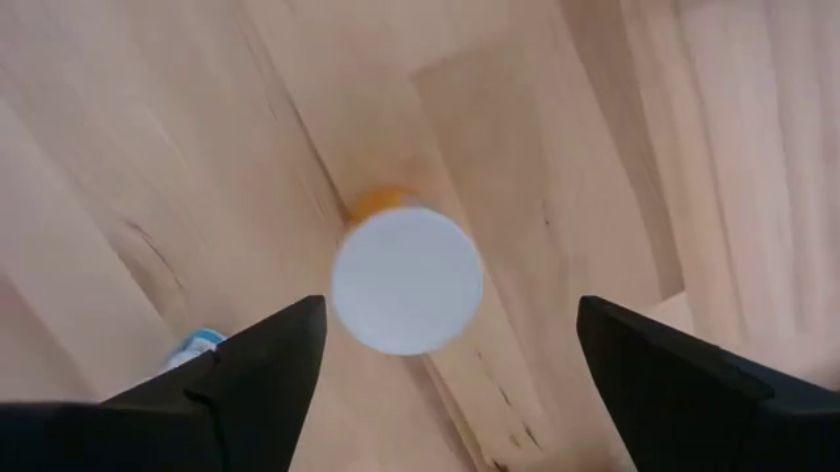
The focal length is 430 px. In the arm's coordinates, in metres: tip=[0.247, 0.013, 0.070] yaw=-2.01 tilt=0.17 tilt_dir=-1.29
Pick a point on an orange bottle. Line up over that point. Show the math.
Orange bottle: at (408, 278)
Where the gripper would land: (443, 283)
Error right in the image ≈ -0.011 m
Error up in the image ≈ 0.002 m
Image right, in the arm's axes = (cos(yaw), sin(yaw)) = (cos(-2.01), sin(-2.01)) = (-0.425, -0.905)
Image up, in the arm's axes = (-sin(yaw), cos(yaw)) = (0.905, -0.425)
Move = error right · image right + error up · image up = -0.011 · (-0.425, -0.905) + 0.002 · (0.905, -0.425) = (0.006, 0.009) m
Goal = tip + move = (0.247, 0.013) + (0.006, 0.009) = (0.253, 0.022) m
Distance to move = √(0.006² + 0.009²) = 0.011 m
Lined up before the move (within 0.02 m)? 0.011 < 0.02, so yes
